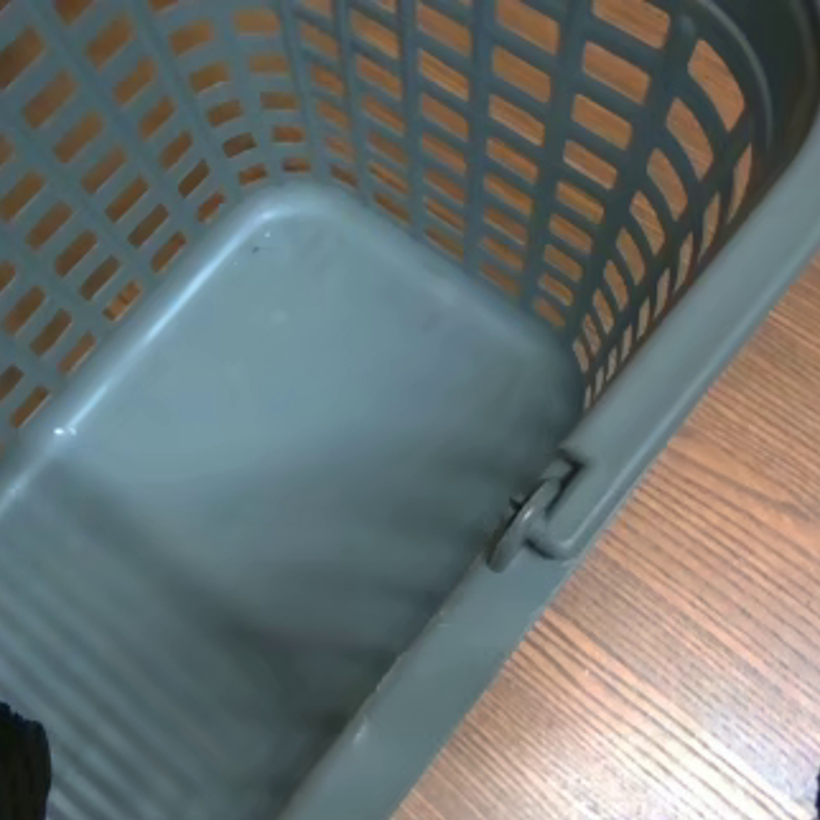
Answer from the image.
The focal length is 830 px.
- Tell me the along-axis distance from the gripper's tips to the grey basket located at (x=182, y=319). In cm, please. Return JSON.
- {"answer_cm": 36.7}
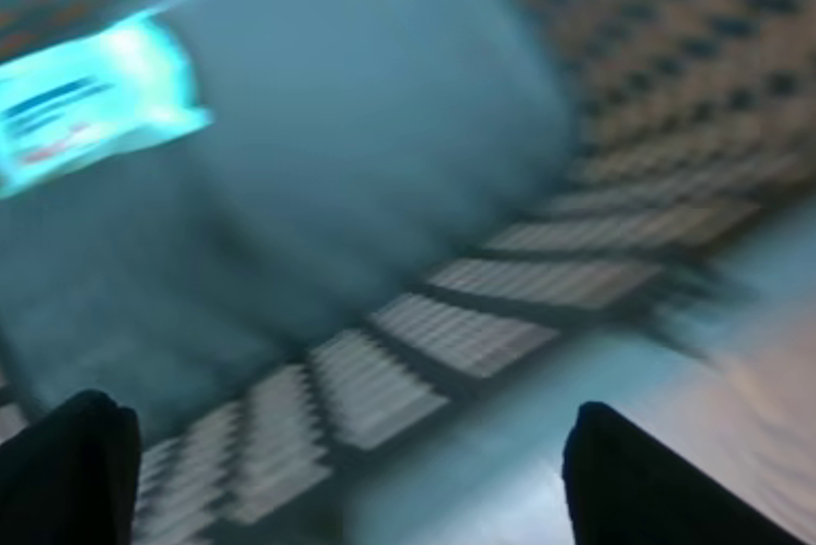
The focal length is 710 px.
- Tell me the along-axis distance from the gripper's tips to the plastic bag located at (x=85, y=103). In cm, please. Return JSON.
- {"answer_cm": 29.5}
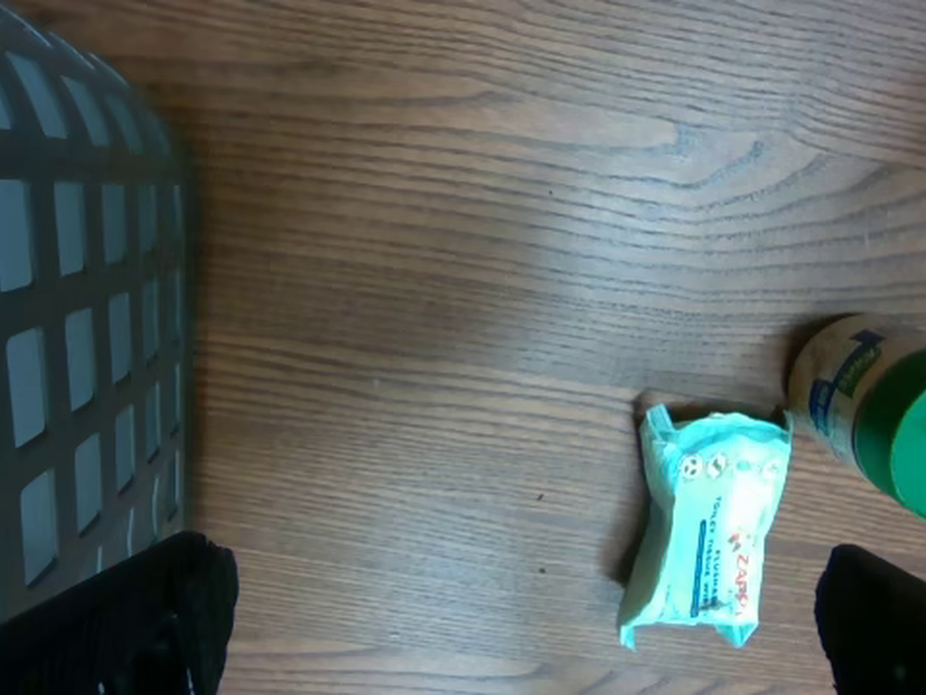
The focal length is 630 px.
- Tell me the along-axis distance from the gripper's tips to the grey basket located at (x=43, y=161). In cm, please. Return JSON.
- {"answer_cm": 7.8}
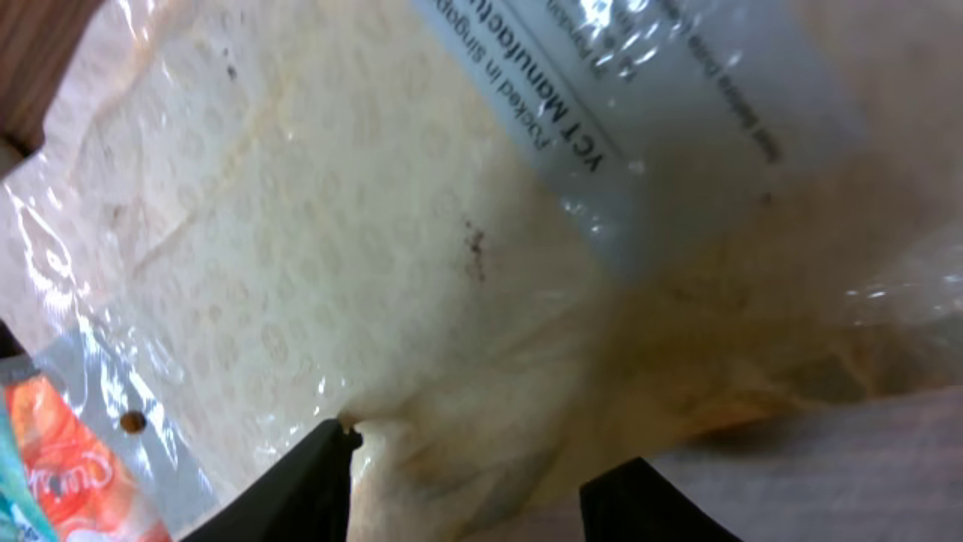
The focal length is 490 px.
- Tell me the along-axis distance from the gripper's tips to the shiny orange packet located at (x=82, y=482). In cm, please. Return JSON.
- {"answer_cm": 4.2}
